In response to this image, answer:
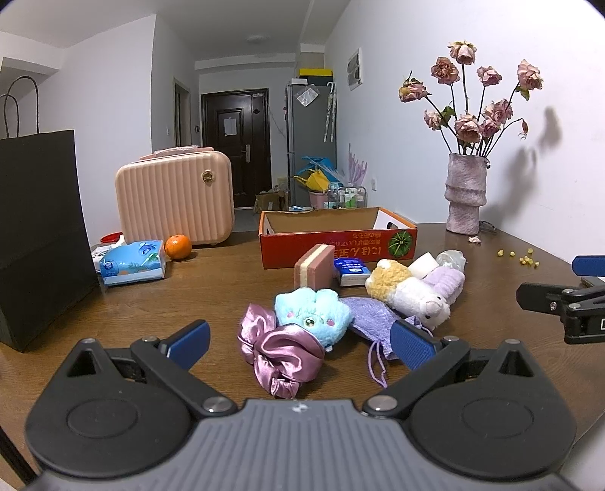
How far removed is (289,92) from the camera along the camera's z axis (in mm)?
2835

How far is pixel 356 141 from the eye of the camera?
237.6 cm

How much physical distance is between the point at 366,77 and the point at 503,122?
5.592 feet

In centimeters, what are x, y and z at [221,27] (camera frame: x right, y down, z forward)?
(-101.3, -287.3, 264.7)

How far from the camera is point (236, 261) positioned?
23.54 inches

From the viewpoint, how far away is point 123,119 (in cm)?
225.3

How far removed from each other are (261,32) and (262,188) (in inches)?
106.52

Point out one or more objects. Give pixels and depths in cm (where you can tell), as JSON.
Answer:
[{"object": "open red cardboard box", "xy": [338, 242]}, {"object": "pink satin scrunchie", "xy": [282, 353], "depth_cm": 25.9}, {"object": "tissue pack", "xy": [132, 263], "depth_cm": 48.0}, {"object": "pink case", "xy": [176, 198], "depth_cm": 63.1}, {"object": "black paper bag", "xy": [40, 234]}, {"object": "blue plush", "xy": [312, 315], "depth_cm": 31.1}]

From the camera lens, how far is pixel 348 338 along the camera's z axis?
1.121 feet

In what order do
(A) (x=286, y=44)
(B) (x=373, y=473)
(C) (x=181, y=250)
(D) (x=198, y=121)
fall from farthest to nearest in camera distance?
1. (D) (x=198, y=121)
2. (A) (x=286, y=44)
3. (C) (x=181, y=250)
4. (B) (x=373, y=473)

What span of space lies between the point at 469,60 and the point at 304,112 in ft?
8.877

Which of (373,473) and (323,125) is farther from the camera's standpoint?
(323,125)

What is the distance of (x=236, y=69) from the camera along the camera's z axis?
4.020m

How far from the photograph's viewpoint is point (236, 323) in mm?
380

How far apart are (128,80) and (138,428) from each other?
3.261m

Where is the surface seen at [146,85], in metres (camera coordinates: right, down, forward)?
(-1.561, -1.691, 2.178)

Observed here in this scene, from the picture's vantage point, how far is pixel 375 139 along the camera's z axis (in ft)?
6.364

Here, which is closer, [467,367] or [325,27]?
[467,367]
